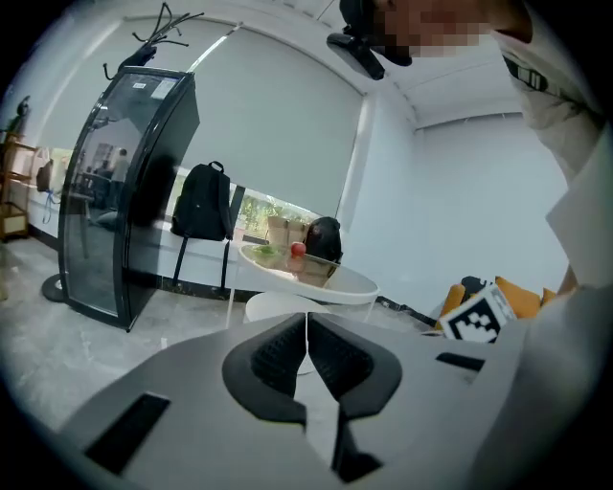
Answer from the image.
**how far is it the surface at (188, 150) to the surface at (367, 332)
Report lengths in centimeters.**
About 133.7 centimeters

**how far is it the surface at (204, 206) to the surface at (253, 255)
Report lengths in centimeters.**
About 53.4 centimeters

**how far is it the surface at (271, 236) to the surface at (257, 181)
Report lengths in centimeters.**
About 45.5 centimeters

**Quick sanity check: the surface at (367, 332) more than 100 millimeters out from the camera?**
Nope

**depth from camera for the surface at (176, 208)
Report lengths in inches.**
About 25.4 inches

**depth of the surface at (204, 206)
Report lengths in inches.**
About 29.6 inches

